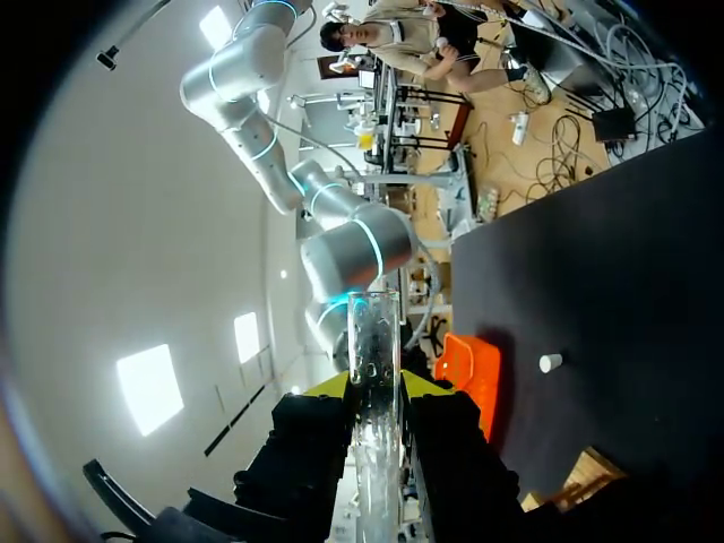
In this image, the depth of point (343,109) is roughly 404.9 cm.
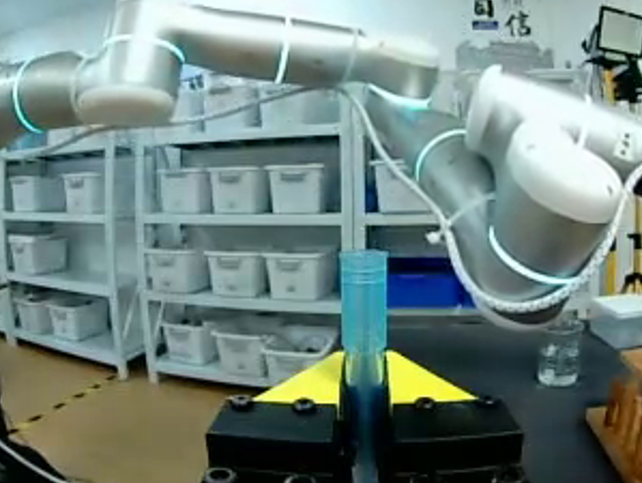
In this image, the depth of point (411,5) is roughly 241.4 cm.
